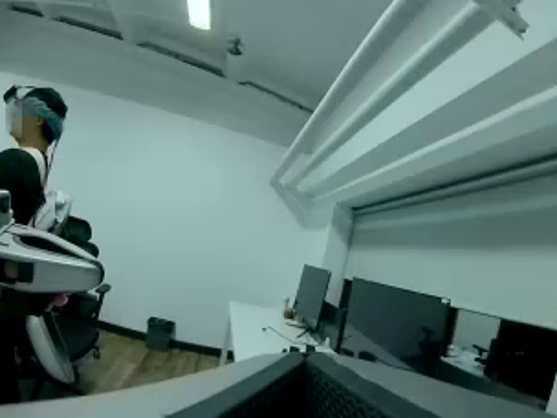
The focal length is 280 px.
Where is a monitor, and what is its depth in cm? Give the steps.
Position in the image: (314, 281)
Opposite edges: (304, 323), (318, 268)
Apparent size = √((318 − 304)² + (323 − 268)²) = 57 px
Real size ≈ 39.9 cm
Distance = focal length × real size ÷ apparent size = 280 × 39.9 ÷ 57 = 196.0 cm
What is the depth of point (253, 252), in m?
3.10
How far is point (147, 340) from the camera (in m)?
2.56
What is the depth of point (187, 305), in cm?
284.1
